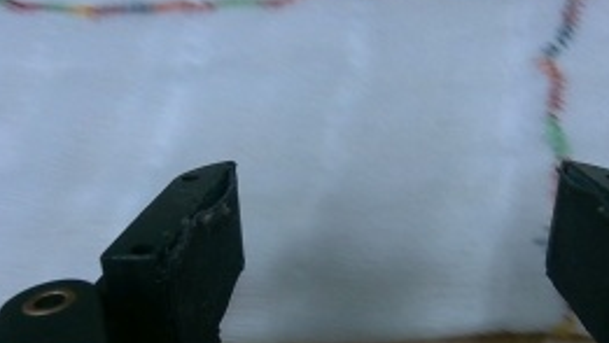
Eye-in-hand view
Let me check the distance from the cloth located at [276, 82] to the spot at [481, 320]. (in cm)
9.2 cm
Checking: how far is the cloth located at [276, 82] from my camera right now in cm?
15.9 cm
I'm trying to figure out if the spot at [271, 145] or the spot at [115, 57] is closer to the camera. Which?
The spot at [271, 145]
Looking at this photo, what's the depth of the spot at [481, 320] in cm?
11.6 cm
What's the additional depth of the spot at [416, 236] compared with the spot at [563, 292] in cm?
3.8 cm
